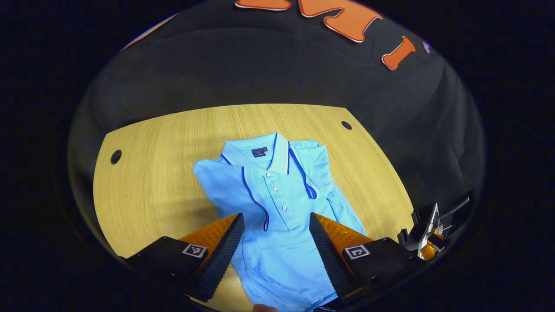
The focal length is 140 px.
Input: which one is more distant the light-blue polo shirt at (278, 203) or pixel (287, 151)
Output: Pixel (287, 151)
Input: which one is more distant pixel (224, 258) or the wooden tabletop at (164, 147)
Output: The wooden tabletop at (164, 147)
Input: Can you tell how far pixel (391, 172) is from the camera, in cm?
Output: Approximately 43.4 cm
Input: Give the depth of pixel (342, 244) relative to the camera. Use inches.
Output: Approximately 3.0 in
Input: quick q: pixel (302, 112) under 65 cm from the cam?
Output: Yes
